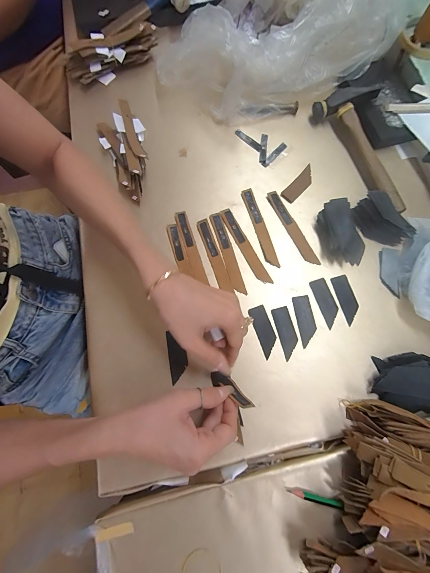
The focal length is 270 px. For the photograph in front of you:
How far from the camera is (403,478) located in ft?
0.819

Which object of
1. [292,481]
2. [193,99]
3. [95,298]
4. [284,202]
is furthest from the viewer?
[193,99]

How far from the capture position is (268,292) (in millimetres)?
363

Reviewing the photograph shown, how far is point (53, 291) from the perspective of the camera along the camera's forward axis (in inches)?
16.53

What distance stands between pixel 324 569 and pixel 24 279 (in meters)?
0.477

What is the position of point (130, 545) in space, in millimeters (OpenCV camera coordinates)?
(-88, 269, 281)

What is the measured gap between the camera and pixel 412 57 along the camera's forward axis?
1.441 ft

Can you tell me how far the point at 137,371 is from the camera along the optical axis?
1.084 feet

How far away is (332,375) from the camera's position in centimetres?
33.2

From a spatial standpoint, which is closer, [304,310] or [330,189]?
[304,310]

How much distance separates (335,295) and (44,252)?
0.442 metres

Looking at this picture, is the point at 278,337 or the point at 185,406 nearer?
the point at 185,406

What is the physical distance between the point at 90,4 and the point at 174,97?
0.234m

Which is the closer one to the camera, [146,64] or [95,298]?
[95,298]

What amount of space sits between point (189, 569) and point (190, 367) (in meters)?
0.196

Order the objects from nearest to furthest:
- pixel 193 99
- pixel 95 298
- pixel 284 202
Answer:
pixel 95 298
pixel 284 202
pixel 193 99

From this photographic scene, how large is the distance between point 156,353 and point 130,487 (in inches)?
5.70

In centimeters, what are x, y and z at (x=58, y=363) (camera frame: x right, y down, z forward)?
(-24.8, 12.1, 42.8)

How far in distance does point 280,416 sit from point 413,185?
393 mm

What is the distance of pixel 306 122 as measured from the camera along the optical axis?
0.444m

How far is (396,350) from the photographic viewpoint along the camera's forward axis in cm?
33.5

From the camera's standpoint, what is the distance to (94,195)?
30.2cm

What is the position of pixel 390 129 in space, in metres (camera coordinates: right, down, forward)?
(0.269, -0.240, 0.413)
